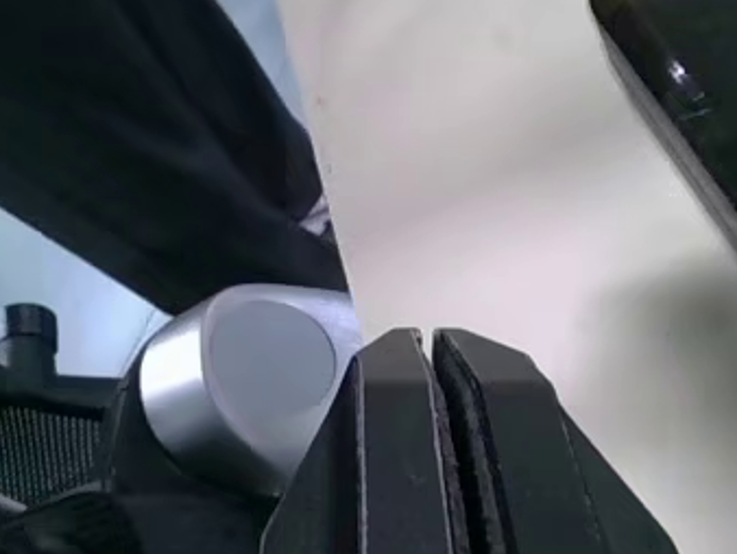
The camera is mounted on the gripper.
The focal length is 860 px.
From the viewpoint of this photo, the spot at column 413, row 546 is 6.3 cm away.
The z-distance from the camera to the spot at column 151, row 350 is 40.7 cm.
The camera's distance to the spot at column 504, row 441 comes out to 7.2 cm.
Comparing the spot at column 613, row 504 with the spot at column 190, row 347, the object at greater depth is the spot at column 190, row 347.
